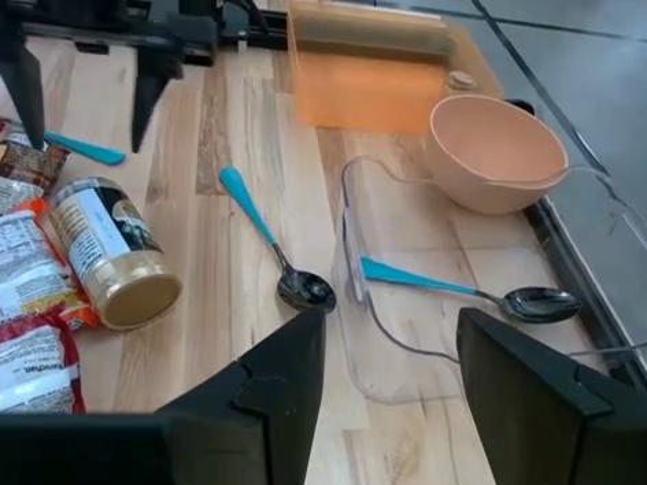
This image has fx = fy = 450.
What depth does the camera see the spoon located at (x=303, y=288) at in centimetres? Maybe 36.4 centimetres.
How long is the can physically in centimetres? close to 12.0 centimetres
What depth would a depth sensor at the camera report for the can in centimetres? That's 30.0 centimetres.
